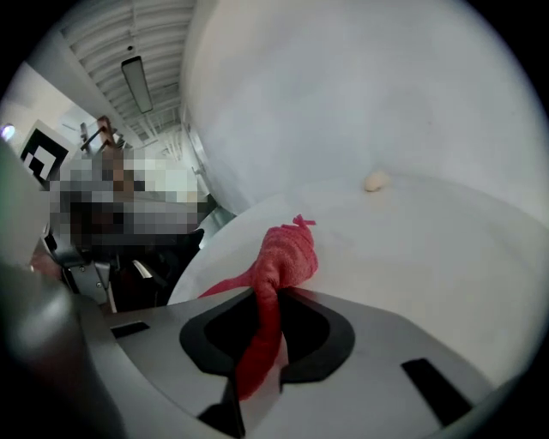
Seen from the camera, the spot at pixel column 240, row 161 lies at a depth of 40.3 in.
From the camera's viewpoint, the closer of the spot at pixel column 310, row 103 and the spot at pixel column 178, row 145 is the spot at pixel column 310, row 103.
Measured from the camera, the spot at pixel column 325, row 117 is 14.3 in away.
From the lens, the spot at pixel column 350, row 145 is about 14.1 in away.
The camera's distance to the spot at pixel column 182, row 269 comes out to 26.3 in.
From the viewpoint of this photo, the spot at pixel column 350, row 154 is 14.9 in away.
